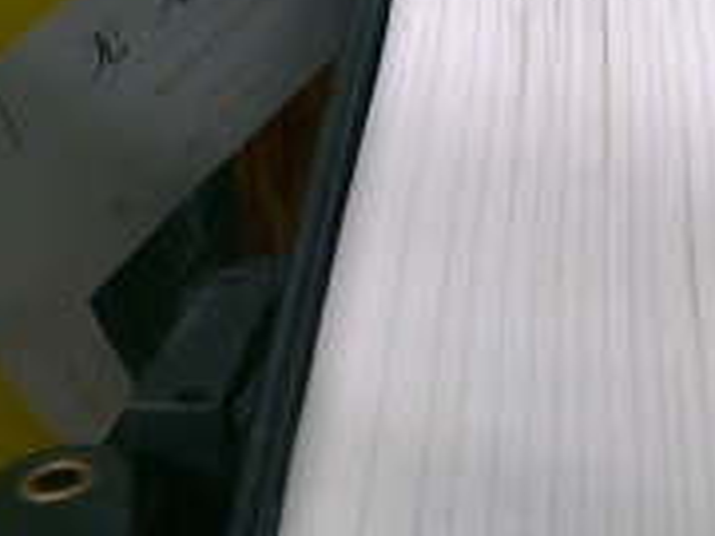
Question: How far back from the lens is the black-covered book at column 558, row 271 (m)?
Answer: Depth: 0.078 m.

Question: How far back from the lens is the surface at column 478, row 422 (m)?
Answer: Depth: 0.072 m.

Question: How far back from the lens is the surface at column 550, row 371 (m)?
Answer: Depth: 0.073 m.

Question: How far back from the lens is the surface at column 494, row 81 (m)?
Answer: Depth: 0.089 m.

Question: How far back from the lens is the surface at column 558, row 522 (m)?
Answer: Depth: 0.067 m.

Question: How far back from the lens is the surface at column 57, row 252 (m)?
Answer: Depth: 0.126 m.

